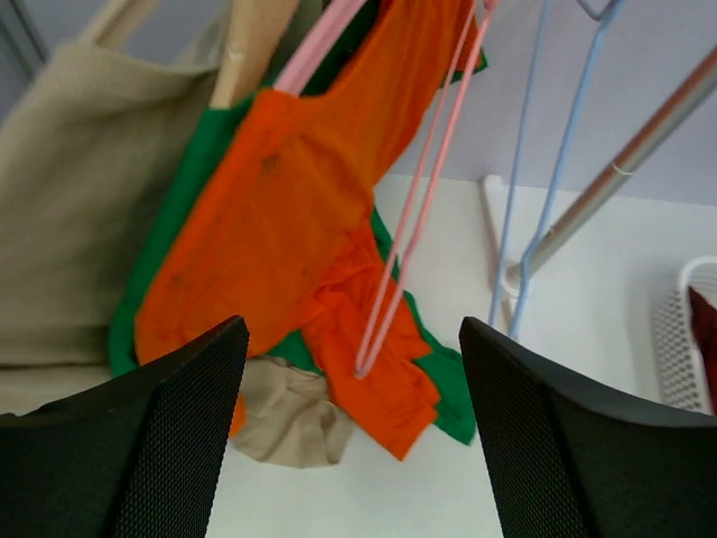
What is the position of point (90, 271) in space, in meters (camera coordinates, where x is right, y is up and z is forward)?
(-0.151, 0.001, 0.242)

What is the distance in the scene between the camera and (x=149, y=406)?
80 millimetres

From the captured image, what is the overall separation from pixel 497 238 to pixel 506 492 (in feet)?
1.87

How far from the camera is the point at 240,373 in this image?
14.0 cm

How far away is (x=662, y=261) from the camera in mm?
691

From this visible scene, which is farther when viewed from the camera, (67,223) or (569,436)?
(67,223)

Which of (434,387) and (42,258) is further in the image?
(434,387)

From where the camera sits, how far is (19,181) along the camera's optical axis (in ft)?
0.60

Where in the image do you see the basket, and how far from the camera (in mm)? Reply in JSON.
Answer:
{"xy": [678, 336], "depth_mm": 548}

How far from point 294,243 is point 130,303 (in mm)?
126

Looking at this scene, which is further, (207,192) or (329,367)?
(329,367)

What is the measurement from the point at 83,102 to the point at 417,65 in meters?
0.28

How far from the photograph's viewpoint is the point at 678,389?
1.754 feet

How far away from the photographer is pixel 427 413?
0.51 metres

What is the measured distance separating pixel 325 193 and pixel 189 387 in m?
0.25

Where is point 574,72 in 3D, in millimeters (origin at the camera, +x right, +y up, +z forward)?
(263, 247, 532)

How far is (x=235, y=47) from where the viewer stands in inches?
8.55

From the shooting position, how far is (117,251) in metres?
0.26
